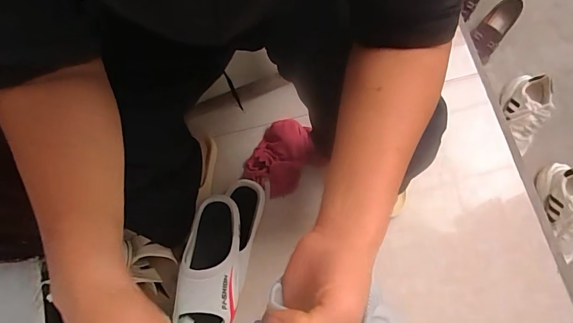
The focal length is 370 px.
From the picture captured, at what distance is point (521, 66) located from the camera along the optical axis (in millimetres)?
1003

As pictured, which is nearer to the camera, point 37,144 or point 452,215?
point 37,144

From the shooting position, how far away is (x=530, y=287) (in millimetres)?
781

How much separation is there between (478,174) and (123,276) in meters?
0.79

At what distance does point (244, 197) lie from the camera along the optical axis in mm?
759

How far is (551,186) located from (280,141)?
689 millimetres

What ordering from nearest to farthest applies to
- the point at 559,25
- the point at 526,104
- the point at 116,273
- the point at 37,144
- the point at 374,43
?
the point at 116,273
the point at 37,144
the point at 374,43
the point at 526,104
the point at 559,25

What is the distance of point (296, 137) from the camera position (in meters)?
0.79

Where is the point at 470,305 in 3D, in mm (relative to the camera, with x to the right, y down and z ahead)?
(388, 303, 773)

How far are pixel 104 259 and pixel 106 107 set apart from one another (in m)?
0.14

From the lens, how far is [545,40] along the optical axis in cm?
115.1

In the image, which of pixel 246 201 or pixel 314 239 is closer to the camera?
pixel 314 239

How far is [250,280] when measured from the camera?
0.78m

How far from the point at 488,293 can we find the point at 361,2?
704 millimetres

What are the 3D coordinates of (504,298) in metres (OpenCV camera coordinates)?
(0.462, 0.290, 0.781)

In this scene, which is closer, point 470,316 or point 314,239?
point 314,239

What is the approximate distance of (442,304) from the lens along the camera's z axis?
30.21 inches

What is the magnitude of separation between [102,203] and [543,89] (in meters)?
1.07

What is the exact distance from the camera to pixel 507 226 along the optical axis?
2.596ft

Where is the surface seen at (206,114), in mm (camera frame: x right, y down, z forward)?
(-179, -105, 828)

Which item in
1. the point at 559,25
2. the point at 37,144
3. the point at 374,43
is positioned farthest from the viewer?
the point at 559,25

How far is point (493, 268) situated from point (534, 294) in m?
0.10

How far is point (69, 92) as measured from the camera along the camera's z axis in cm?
29.4
